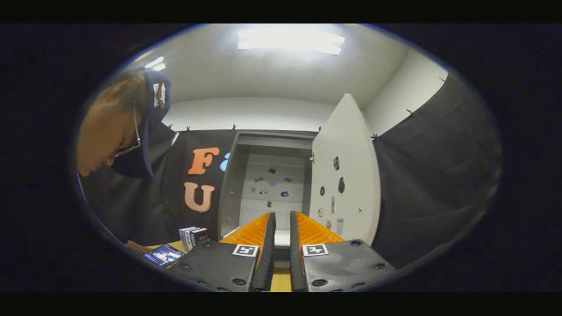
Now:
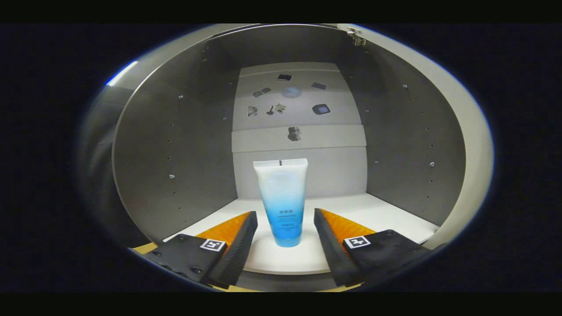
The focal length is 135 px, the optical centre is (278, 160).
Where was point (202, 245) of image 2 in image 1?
on the gripper
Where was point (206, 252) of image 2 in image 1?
on the gripper
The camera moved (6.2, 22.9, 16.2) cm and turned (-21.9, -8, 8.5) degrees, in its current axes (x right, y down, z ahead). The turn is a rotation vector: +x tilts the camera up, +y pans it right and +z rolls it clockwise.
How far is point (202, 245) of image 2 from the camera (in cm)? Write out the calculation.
Same point in image 1: it moves with the camera, so can't triangulate
Estimated depth ≈ 6.4 cm
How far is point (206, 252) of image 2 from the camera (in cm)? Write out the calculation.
Same point in image 1: it moves with the camera, so can't triangulate
Estimated depth ≈ 5.9 cm
